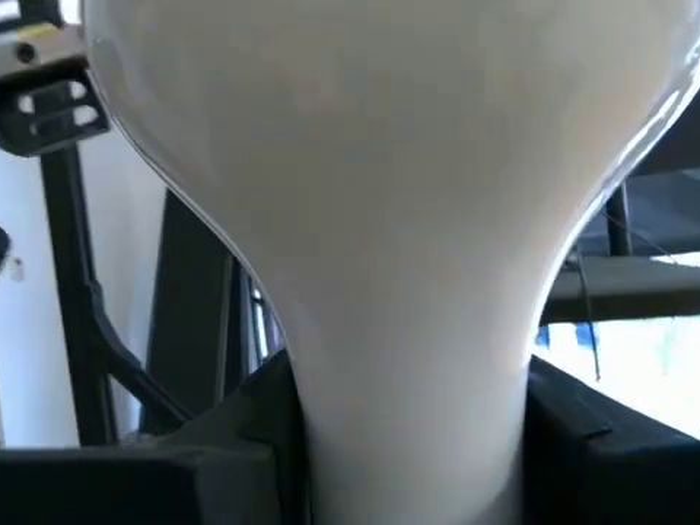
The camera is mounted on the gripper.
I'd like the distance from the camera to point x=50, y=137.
16 centimeters.
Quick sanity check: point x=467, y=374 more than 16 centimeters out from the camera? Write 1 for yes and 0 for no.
0
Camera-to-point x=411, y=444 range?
7 centimeters.
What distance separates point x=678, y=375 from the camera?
253 centimeters.
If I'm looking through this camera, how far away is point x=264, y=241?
6 centimeters.
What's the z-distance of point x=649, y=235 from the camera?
285 centimeters.
